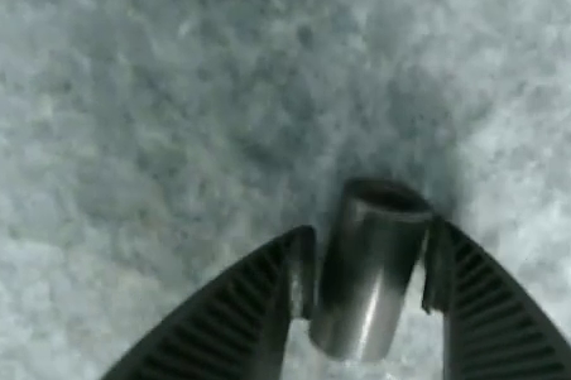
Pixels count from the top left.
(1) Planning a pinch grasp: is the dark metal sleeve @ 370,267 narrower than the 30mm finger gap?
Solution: Yes.
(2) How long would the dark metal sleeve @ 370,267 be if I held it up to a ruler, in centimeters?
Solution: 3.7cm.
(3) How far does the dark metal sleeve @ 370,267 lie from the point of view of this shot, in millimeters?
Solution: 109mm.
